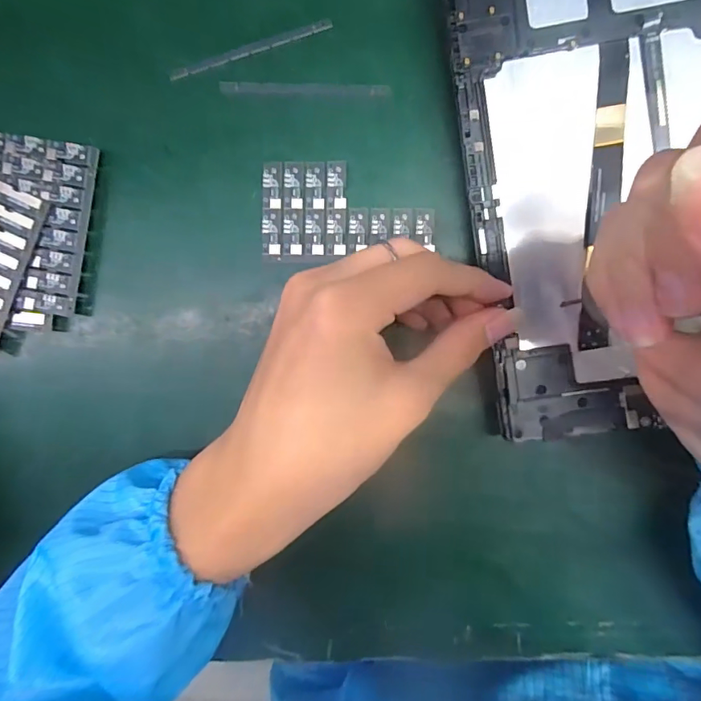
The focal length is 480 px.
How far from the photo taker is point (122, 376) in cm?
28.7

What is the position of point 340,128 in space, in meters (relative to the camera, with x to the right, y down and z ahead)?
(-0.005, -0.122, 0.256)

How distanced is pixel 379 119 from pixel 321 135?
33 millimetres

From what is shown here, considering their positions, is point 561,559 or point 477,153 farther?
point 561,559

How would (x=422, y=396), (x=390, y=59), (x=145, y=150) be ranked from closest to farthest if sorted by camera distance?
(x=422, y=396), (x=390, y=59), (x=145, y=150)

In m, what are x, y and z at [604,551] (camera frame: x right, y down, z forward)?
(0.136, 0.107, 0.249)

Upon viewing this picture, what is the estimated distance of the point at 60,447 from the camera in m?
0.306

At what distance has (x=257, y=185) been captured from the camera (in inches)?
10.41

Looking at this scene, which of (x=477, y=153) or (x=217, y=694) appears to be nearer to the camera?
(x=477, y=153)

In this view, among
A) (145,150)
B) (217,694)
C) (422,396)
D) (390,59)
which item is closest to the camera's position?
(422,396)

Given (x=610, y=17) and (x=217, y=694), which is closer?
(x=610, y=17)

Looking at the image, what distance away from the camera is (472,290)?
203mm

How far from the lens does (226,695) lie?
1087 millimetres

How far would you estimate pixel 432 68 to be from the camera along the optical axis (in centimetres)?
24.2

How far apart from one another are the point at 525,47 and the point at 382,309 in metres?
0.150

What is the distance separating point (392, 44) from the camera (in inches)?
9.67

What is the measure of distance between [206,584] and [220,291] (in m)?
0.147

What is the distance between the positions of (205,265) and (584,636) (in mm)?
293

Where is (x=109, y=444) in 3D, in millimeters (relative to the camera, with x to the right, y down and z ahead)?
(-138, 54, 290)

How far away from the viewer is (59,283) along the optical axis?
0.280 m

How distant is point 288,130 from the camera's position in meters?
0.261

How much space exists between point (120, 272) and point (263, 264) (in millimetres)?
85

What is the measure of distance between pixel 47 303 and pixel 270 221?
0.442 feet
